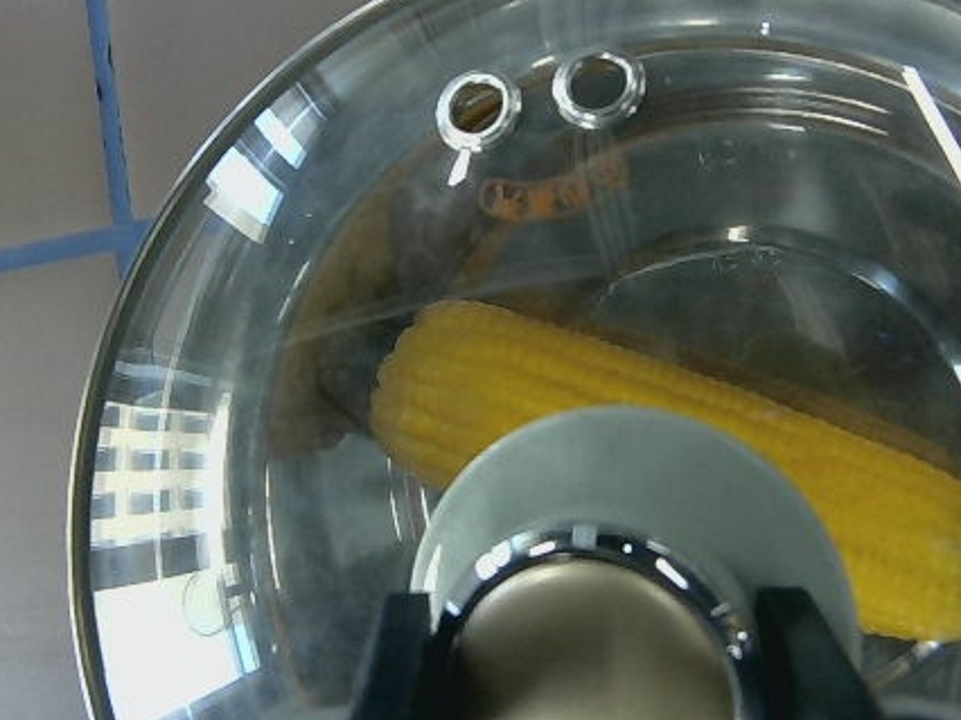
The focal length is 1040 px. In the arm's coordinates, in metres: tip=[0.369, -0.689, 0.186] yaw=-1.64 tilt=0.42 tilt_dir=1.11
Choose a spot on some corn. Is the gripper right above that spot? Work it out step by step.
Corn: pixel (944, 567)
Spot straight below the gripper: (594, 647)
Gap right in the image ≈ 0.050 m
Gap up in the image ≈ -0.003 m
Image right, in the arm's axes = (cos(yaw), sin(yaw)) = (cos(-1.64), sin(-1.64)) = (-0.069, -0.998)
Image up, in the arm's axes = (-sin(yaw), cos(yaw)) = (0.998, -0.069)
Move = gap right × image right + gap up × image up = 0.050 × (-0.069, -0.998) + (-0.003) × (0.998, -0.069) = (-0.006, -0.050) m
Target = tip + move = (0.369, -0.689) + (-0.006, -0.050) = (0.363, -0.739) m
Distance to move = √((-0.006)² + (-0.050)²) = 0.050 m
Lined up (within 0.02 m)? 0.050 ≥ 0.02, so no
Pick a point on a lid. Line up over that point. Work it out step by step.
Lid: pixel (797, 188)
Spot straight below the gripper: (594, 647)
Gap right in the image ≈ 0.024 m
Gap up in the image ≈ 0.078 m
Image right, in the arm's axes = (cos(yaw), sin(yaw)) = (cos(-1.64), sin(-1.64)) = (-0.069, -0.998)
Image up, in the arm's axes = (-sin(yaw), cos(yaw)) = (0.998, -0.069)
Move = gap right × image right + gap up × image up = 0.024 × (-0.069, -0.998) + 0.078 × (0.998, -0.069) = (0.076, -0.029) m
Target = tip + move = (0.369, -0.689) + (0.076, -0.029) = (0.445, -0.718) m
Distance to move = √(0.076² + (-0.029)²) = 0.081 m
Already lined up (within 0.02 m)? 0.081 ≥ 0.02, so no
